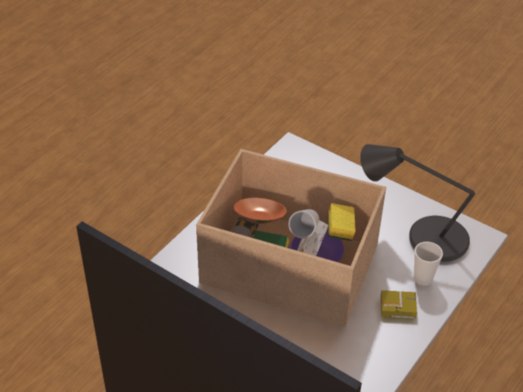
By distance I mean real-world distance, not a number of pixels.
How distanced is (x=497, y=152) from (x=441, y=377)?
49.84 inches

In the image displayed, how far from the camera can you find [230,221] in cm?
255.2

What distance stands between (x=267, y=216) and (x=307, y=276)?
0.827 ft

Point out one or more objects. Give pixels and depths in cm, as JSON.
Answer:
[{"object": "box", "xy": [399, 304], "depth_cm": 236.9}]

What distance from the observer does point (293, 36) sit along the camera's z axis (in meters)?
4.768

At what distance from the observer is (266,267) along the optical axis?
7.540ft

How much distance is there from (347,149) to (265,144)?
0.363 meters

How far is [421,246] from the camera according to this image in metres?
2.416

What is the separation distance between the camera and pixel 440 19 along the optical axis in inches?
192.87

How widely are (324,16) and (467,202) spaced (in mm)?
2662

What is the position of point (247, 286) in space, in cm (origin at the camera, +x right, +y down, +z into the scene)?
(-3.6, 22.9, 237.6)

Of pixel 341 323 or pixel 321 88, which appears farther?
pixel 321 88

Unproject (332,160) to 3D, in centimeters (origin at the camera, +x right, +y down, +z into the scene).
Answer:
(21.0, -10.6, 278.7)

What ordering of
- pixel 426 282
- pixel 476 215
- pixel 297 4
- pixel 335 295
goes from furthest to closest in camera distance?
pixel 297 4 > pixel 476 215 > pixel 426 282 > pixel 335 295

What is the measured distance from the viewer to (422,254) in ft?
7.993

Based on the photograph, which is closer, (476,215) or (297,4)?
(476,215)

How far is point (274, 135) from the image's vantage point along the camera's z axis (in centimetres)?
421.3

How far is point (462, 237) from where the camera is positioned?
254.7 centimetres
